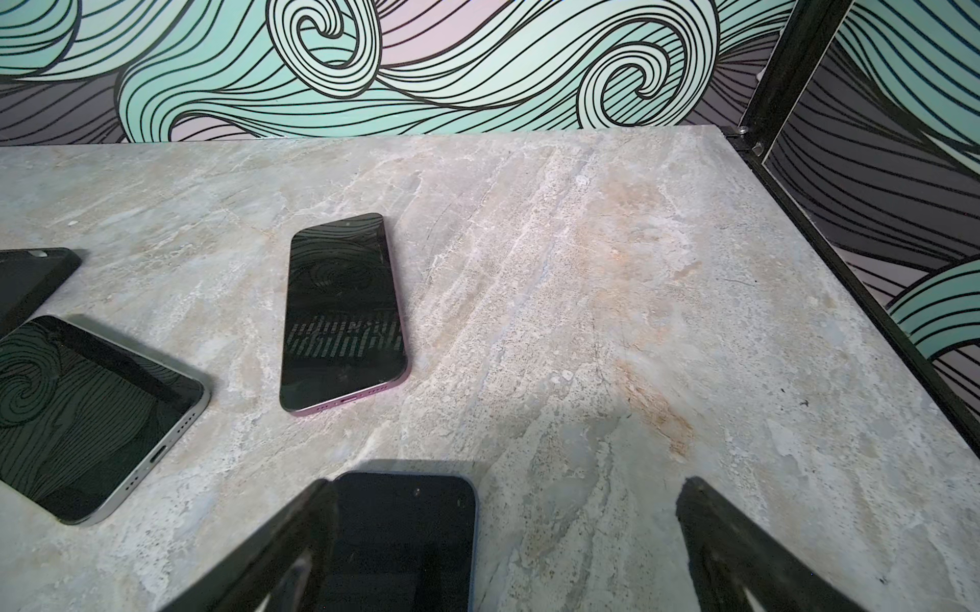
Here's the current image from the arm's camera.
Need to know: does aligning with the blue-edged phone at (x=403, y=534) require a leftward move of the jaws? Return JSON. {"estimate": true}
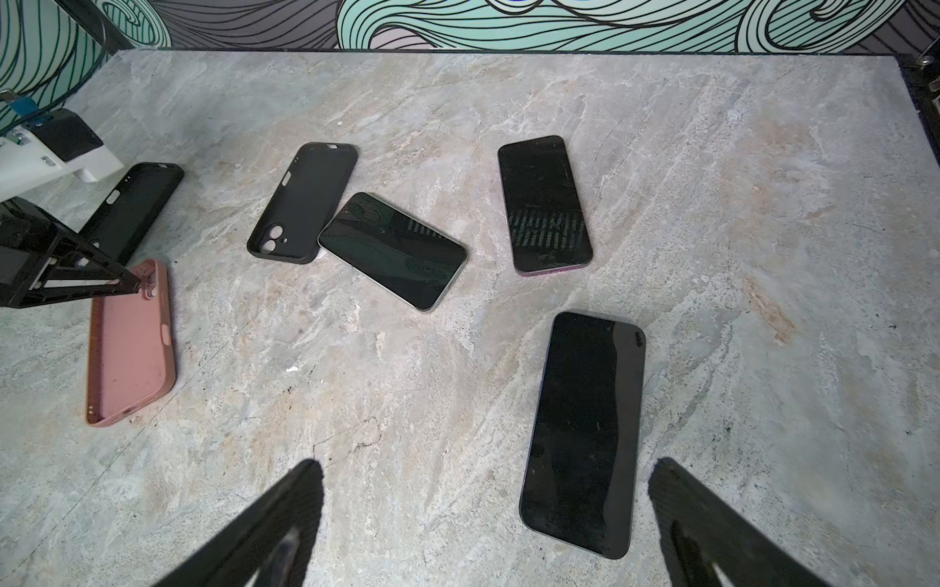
Need to know: does aligning with the phone require a leftward move of the jaws? Return JSON. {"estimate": false}
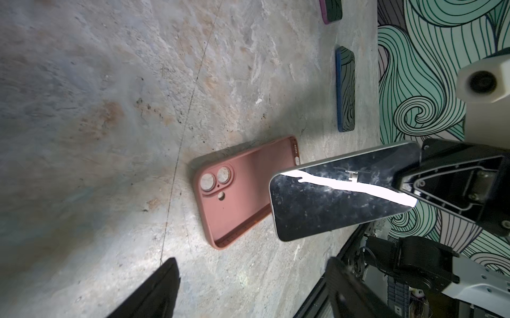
Need to know: does aligning with the phone require a leftward move of the jaws? Return JSON. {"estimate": false}
